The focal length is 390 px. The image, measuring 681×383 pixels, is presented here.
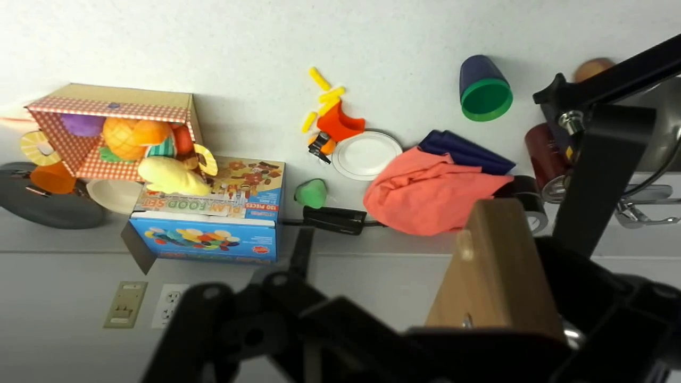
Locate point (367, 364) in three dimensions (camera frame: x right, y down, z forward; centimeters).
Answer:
(0.5, 3.4, 7.8)

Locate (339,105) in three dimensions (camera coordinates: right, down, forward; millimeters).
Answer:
(-5, -165, 741)

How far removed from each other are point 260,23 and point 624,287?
62.5 cm

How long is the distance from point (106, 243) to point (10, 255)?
9.60 inches

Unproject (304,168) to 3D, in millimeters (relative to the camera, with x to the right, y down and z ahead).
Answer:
(-86, -54, 897)

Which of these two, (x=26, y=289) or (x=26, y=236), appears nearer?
(x=26, y=289)

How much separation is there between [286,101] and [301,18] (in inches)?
6.71

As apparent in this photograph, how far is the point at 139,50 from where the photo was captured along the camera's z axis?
0.668m

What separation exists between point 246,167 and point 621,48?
729 millimetres

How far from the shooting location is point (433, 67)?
0.676m

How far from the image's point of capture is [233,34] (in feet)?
2.093

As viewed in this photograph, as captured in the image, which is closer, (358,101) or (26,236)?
(358,101)

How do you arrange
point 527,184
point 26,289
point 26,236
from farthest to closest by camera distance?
1. point 26,236
2. point 26,289
3. point 527,184

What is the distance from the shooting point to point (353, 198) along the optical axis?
98.2 centimetres

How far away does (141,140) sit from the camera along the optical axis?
2.353ft

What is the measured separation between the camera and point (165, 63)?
686 mm

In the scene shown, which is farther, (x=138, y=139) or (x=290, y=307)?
(x=138, y=139)

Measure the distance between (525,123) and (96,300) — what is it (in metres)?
1.064

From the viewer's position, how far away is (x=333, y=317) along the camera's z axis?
0.091m

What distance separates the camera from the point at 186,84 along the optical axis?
2.364ft

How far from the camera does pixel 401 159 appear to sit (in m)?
0.827

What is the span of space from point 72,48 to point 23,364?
28.00 inches

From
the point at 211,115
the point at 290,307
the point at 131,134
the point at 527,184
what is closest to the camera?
the point at 290,307
